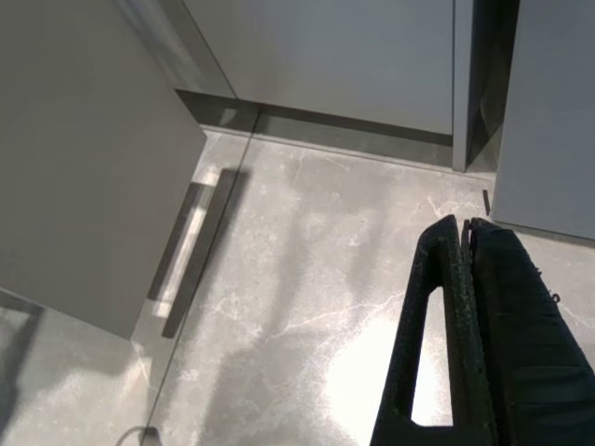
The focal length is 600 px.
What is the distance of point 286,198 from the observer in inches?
36.58

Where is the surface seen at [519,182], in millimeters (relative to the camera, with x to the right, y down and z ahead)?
(271, -50, 710)

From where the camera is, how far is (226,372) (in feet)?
2.81

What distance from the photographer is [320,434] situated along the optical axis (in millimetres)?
794

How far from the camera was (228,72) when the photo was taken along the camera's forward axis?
844 mm

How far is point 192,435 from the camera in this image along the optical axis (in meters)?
0.84

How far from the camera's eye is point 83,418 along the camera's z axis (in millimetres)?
881

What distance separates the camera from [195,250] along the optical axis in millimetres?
933

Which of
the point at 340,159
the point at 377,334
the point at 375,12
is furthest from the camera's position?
the point at 340,159

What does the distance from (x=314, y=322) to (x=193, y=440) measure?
0.23 m

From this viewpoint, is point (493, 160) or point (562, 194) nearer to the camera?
point (562, 194)

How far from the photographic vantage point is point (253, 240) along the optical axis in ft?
3.01

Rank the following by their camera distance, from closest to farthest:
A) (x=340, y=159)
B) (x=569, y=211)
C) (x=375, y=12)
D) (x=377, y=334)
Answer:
(x=375, y=12), (x=569, y=211), (x=377, y=334), (x=340, y=159)

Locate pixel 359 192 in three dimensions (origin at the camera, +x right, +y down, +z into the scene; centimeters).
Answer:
(9.3, -4.5, 90.6)

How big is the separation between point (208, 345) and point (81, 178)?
0.981ft

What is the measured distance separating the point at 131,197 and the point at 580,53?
54.1cm

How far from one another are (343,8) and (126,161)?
1.022 ft

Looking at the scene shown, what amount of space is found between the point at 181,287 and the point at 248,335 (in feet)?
0.41

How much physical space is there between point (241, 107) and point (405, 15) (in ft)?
1.37

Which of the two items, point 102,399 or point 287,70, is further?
point 102,399

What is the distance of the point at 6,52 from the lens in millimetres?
591

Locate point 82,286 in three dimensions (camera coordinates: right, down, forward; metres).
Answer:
(-0.239, 0.074, 0.733)

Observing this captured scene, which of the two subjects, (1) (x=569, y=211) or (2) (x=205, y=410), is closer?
(1) (x=569, y=211)
